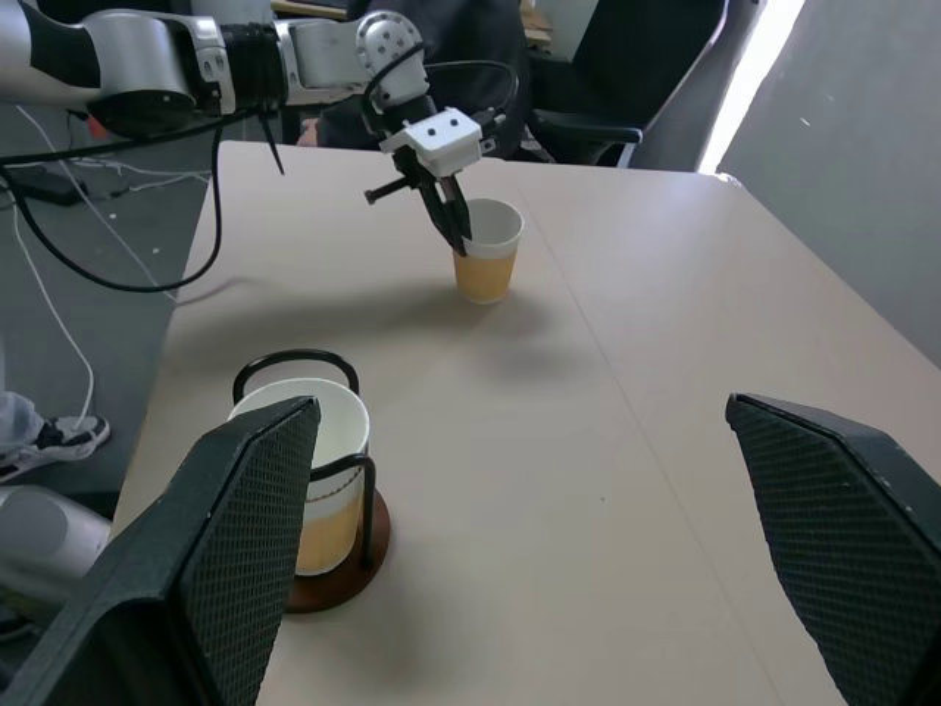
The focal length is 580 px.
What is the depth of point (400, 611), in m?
0.345
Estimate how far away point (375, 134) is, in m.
0.481
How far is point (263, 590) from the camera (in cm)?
7.6
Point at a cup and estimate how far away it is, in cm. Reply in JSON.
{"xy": [481, 272], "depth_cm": 56.1}
